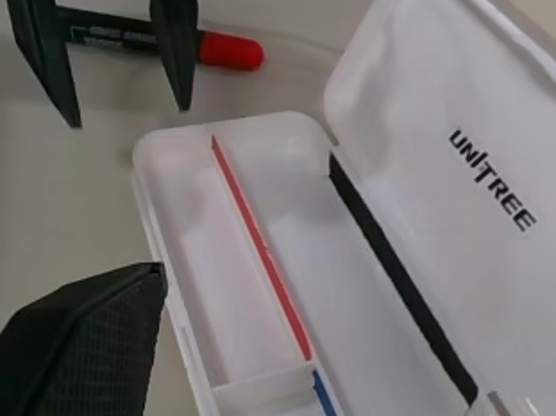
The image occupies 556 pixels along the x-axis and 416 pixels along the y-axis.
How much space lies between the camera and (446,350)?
10.03 inches

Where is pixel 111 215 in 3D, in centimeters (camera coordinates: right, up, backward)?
(-7.0, -0.3, -31.0)

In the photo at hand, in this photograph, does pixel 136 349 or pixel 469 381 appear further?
pixel 469 381

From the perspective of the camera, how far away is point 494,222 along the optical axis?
0.251 meters

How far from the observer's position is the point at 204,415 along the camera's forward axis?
244 mm

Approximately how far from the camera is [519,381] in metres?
0.229

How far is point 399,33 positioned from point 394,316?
0.116 metres

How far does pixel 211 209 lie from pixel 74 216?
5.7 centimetres

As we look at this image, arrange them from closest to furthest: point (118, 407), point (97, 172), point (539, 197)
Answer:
point (118, 407) → point (539, 197) → point (97, 172)

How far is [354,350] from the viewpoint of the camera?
0.262 meters

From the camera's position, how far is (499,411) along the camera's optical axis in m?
0.239

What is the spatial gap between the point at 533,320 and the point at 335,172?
0.121 m

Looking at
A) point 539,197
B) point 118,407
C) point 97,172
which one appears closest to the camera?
point 118,407

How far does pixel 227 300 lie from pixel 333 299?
4.2cm

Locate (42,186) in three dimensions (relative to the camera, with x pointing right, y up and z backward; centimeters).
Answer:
(-10.2, 0.9, -32.0)

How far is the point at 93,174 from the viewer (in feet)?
1.073

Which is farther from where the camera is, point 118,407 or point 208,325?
point 208,325

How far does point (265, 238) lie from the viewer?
30.3 cm

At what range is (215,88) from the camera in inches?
15.05

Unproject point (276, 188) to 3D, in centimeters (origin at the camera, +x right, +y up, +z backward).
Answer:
(0.0, 0.9, -32.8)

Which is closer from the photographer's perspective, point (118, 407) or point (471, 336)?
point (118, 407)

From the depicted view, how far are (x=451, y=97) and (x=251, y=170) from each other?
0.107 meters

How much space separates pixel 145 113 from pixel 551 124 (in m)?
0.202
